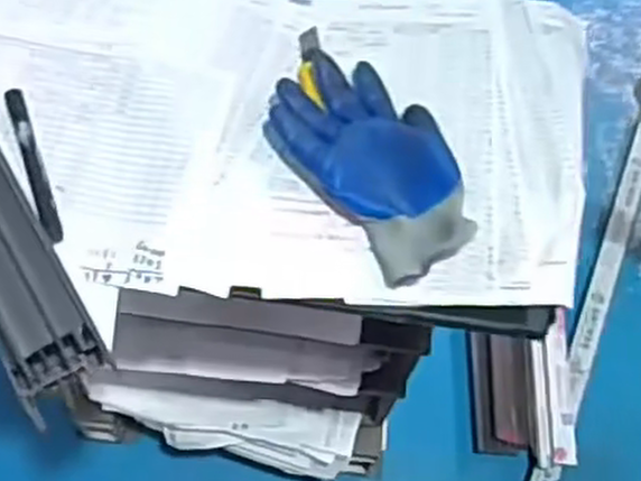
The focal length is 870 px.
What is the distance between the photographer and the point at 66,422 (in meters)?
1.367

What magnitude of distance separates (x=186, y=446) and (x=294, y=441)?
15.6 cm

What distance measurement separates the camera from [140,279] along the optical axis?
66.8 centimetres

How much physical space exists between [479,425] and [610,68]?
81.3 centimetres

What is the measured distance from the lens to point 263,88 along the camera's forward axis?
0.749m

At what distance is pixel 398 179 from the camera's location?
68.4 cm

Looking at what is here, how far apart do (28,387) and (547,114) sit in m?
0.462

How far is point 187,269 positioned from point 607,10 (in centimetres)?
148.8

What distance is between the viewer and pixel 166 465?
1364 mm

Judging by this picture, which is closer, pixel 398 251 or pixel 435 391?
pixel 398 251

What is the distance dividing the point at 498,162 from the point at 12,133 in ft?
1.330

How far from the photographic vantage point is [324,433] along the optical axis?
1.214 meters

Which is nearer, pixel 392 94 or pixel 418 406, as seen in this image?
pixel 392 94

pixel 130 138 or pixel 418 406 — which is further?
pixel 418 406

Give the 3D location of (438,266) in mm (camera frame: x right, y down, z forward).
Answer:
(93, 20, 686)

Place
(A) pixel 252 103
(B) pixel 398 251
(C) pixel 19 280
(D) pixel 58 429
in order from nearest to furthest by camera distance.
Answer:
(C) pixel 19 280 < (B) pixel 398 251 < (A) pixel 252 103 < (D) pixel 58 429

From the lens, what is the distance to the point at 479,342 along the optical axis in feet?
4.756

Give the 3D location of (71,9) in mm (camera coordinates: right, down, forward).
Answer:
(-230, -213, 783)

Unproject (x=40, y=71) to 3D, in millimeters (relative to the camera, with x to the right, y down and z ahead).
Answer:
(-246, -149, 748)

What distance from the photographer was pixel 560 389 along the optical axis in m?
1.448

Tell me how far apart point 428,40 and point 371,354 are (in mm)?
409

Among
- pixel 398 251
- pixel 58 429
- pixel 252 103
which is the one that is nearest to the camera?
pixel 398 251

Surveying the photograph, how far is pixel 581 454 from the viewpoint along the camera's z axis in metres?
1.423
